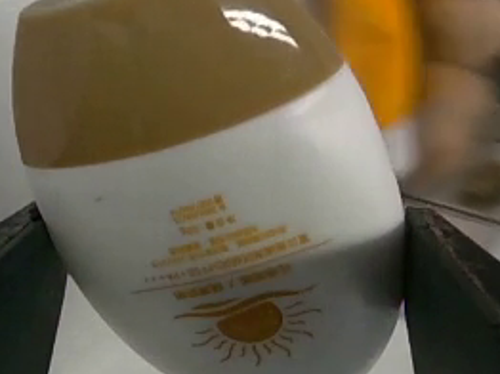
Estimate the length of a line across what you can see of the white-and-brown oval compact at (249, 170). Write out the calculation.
Real size ≈ 6.0 cm
Endpoints: (59, 252), (373, 118)
Size in pixels = √((373 − 59)² + (252 − 118)²) = 341 px
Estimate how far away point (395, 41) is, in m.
0.320
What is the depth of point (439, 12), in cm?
34.1
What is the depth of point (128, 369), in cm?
27.8
